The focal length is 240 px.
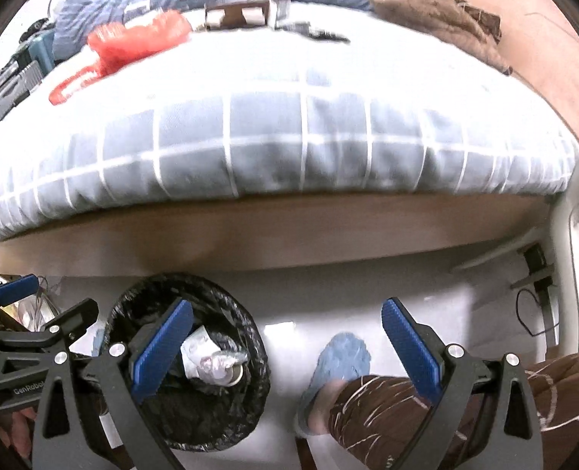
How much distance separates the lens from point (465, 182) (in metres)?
0.168

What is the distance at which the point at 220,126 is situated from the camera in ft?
0.421

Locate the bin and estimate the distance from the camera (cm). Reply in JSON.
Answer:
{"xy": [207, 418], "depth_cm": 27.5}

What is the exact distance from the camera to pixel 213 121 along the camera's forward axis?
0.127 m

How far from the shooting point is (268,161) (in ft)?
0.474

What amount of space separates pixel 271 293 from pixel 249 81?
499 mm

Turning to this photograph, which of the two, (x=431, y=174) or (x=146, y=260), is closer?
(x=431, y=174)

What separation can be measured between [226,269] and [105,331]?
24.4 cm

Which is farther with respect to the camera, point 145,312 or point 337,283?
point 337,283

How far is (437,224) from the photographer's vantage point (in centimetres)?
28.2

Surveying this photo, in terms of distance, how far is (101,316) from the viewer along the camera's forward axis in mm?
508

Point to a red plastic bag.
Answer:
(131, 44)

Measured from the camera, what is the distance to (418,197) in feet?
0.721

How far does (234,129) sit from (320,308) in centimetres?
50.0

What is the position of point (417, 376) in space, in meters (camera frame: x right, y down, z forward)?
(0.047, 0.051, 0.065)

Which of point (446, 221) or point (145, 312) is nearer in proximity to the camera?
point (446, 221)

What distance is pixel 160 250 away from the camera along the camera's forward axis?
0.260 meters

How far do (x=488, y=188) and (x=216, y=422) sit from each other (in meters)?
0.463

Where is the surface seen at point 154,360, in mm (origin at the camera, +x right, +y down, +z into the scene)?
(-49, 45, 65)
